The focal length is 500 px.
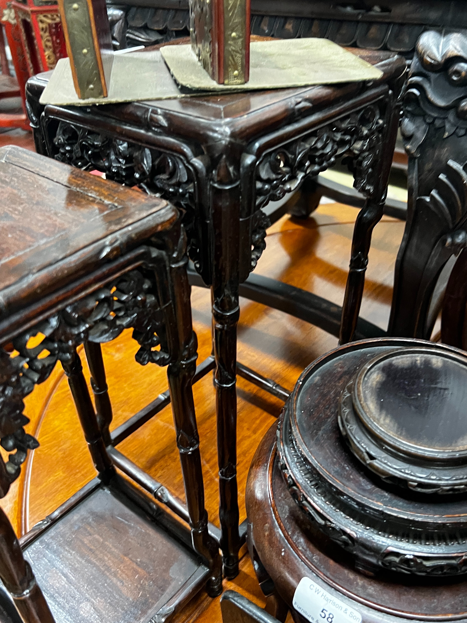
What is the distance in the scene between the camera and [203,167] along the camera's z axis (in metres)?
0.53

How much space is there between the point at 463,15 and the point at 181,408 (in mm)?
746

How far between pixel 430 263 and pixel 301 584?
26.2 inches

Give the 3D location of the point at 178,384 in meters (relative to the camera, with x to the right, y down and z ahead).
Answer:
(-0.07, 0.09, 0.62)

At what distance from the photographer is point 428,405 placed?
58cm

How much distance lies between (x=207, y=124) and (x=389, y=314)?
91cm

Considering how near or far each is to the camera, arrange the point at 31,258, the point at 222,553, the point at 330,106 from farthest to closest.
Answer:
1. the point at 222,553
2. the point at 330,106
3. the point at 31,258

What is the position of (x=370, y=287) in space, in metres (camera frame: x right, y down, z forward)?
(0.47, -0.08, 1.69)

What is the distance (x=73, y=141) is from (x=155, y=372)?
78 centimetres

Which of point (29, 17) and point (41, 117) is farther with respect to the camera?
point (29, 17)

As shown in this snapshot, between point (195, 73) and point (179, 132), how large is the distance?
5.8 inches

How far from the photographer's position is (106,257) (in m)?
0.45

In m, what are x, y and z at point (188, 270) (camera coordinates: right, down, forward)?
(-0.14, -0.12, 1.49)

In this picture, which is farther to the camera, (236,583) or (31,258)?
(236,583)

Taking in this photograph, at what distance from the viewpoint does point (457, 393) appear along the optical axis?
0.59 m

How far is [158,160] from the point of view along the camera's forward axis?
582 mm

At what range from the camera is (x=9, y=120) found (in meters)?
1.98

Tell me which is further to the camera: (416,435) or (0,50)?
(0,50)

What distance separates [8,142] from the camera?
210 cm

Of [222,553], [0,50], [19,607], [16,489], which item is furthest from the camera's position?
[0,50]

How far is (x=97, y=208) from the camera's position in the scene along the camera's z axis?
1.66 feet

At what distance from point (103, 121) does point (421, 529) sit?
593 millimetres

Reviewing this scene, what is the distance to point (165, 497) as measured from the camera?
0.90 meters
